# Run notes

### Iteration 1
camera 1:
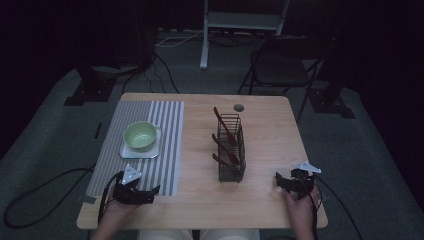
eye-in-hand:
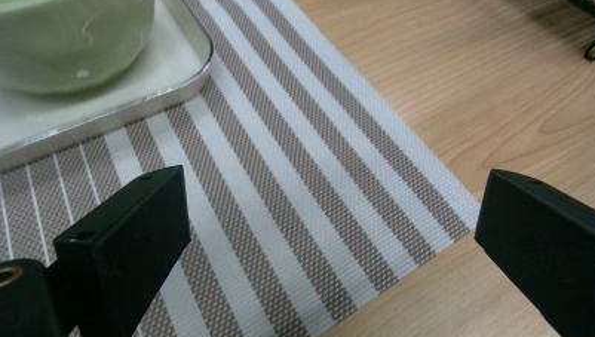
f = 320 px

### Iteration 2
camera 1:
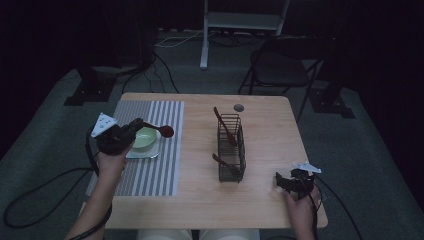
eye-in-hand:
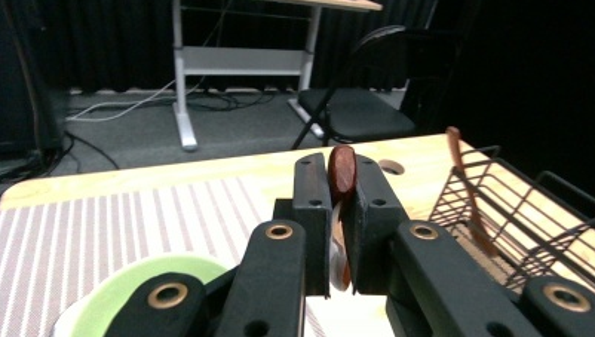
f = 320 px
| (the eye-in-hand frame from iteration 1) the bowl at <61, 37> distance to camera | 140 millimeters |
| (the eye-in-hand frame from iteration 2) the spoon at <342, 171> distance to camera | 91 millimeters |
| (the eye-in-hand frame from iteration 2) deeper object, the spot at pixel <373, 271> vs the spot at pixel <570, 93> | The spot at pixel <570, 93> |
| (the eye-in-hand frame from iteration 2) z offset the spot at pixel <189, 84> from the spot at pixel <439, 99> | 607 millimeters |
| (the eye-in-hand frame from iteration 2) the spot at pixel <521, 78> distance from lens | 1268 millimeters |
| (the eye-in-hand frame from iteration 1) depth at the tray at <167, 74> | 196 millimeters |
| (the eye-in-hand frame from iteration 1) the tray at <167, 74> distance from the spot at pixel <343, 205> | 132 millimeters |
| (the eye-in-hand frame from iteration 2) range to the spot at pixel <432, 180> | 557 millimeters |
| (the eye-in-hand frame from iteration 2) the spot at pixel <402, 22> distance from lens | 2365 millimeters |
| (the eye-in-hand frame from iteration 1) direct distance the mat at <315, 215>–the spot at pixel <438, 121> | 96 millimeters |
